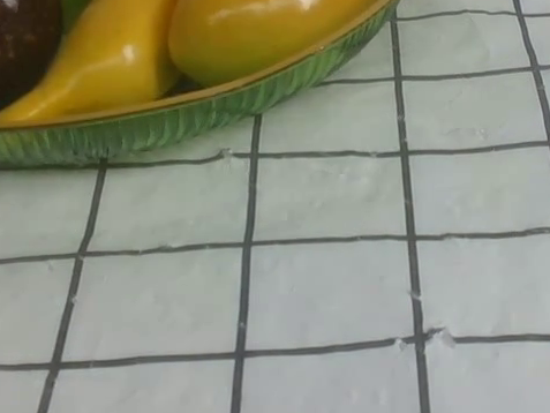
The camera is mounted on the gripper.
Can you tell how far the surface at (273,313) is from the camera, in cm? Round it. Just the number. 29
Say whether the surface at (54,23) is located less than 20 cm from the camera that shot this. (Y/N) N
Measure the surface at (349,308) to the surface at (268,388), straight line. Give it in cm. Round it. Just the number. 3
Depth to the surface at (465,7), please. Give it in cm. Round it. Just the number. 39
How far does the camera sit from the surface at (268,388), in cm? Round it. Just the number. 27
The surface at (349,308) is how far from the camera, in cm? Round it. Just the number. 29
